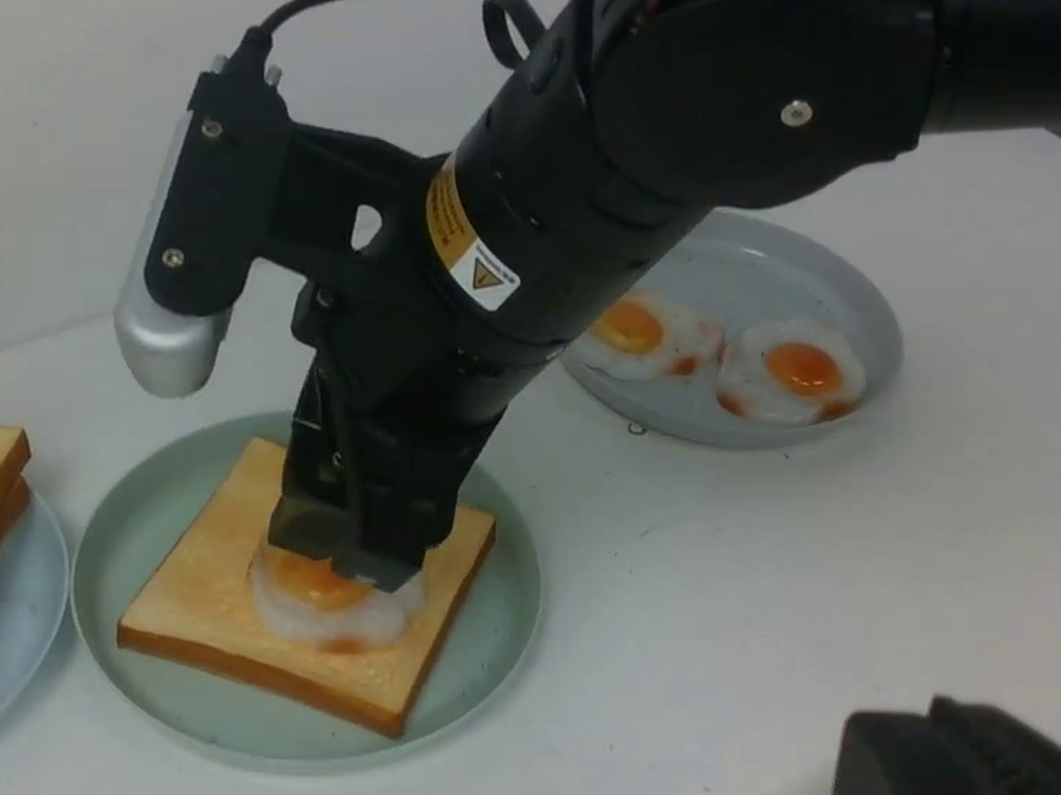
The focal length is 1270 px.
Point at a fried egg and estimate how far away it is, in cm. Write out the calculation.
Location: (790, 373)
Edge pixels: (719, 372), (865, 372)
Size in the image = 865 - 719 = 146 px
Real size ≈ 7.6 cm
Depth = focal length * real size / size in the image = 1270 * 7.6 / 146 = 66.1 cm
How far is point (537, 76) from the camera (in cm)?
28.7
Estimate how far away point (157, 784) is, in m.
0.459
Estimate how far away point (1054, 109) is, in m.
0.252
